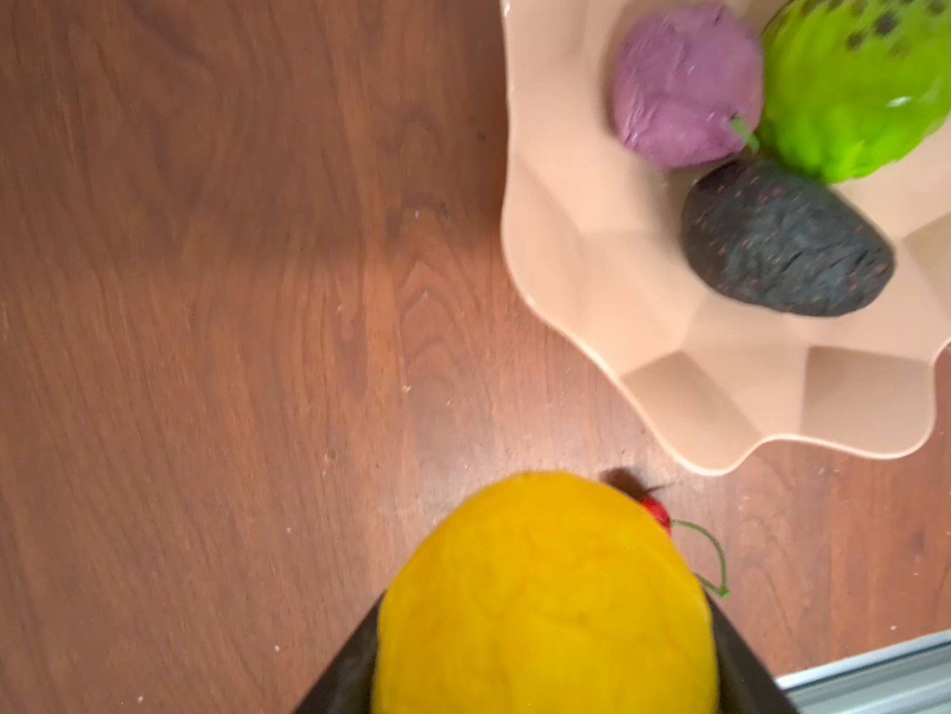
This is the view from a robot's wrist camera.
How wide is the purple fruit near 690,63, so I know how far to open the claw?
5.4 centimeters
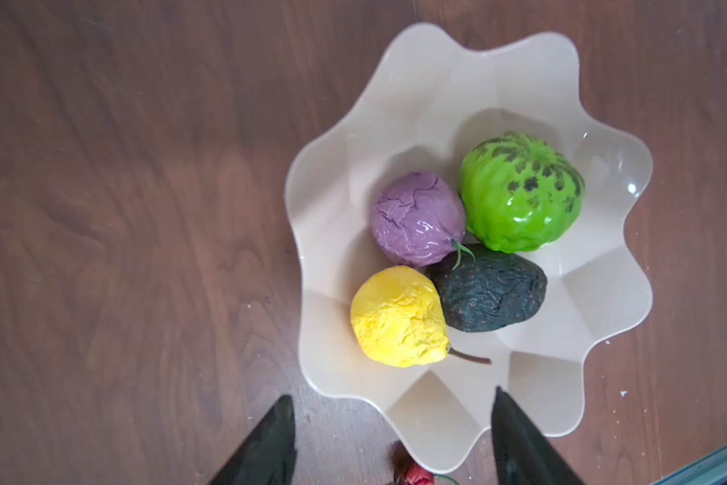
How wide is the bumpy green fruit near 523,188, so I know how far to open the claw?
7.3 centimeters
